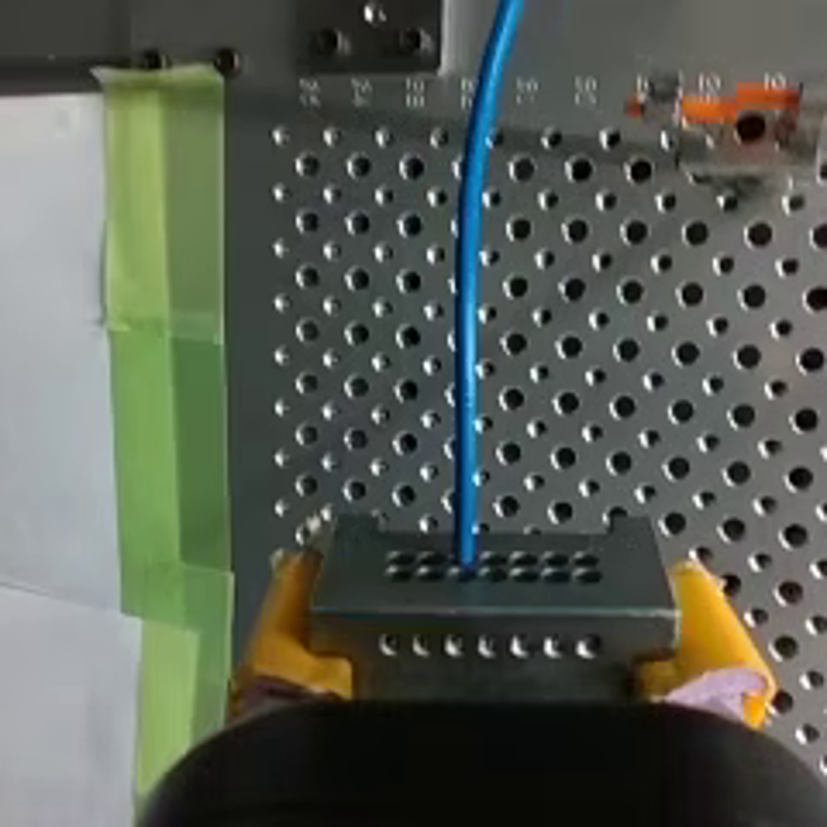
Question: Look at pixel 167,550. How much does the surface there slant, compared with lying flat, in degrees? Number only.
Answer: 0

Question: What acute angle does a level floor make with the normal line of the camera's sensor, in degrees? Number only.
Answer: 68

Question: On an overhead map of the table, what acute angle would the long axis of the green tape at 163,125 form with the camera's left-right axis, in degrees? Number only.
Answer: 89

